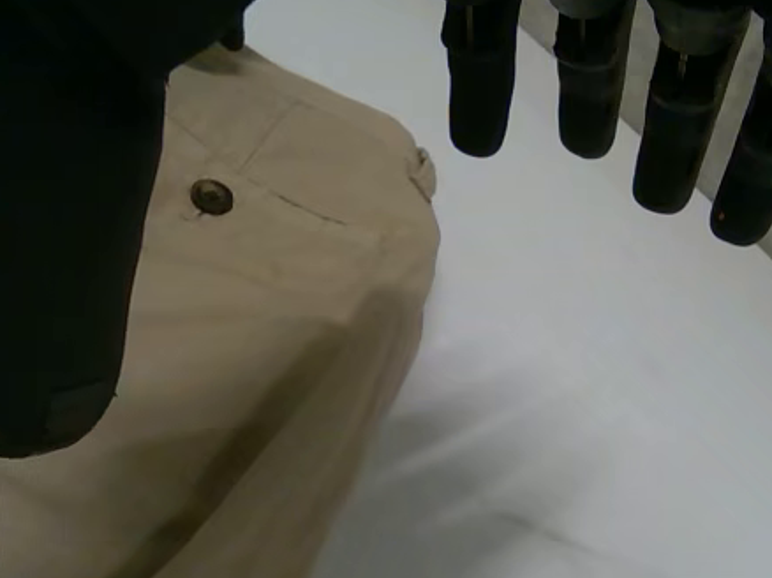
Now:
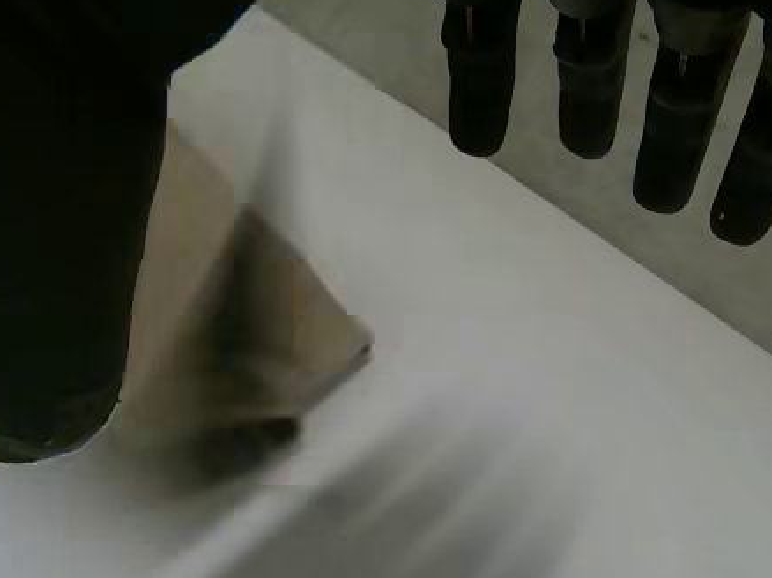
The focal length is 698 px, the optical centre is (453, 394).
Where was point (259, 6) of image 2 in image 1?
hidden
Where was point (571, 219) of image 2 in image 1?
out of view
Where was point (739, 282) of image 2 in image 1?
out of view
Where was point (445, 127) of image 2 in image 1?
hidden
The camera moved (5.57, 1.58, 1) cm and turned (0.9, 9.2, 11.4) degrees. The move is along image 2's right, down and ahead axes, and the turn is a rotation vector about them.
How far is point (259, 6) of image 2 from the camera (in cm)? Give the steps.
Match in image 1: hidden, so can't triangulate
Depth ≈ 76.1 cm
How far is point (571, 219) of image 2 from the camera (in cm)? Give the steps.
Match in image 1: out of view, so can't triangulate
Depth ≈ 68.9 cm
